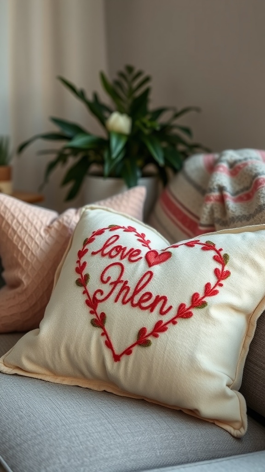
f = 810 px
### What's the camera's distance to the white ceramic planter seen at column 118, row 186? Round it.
2.1 m

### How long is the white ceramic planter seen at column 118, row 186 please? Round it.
0.2 m

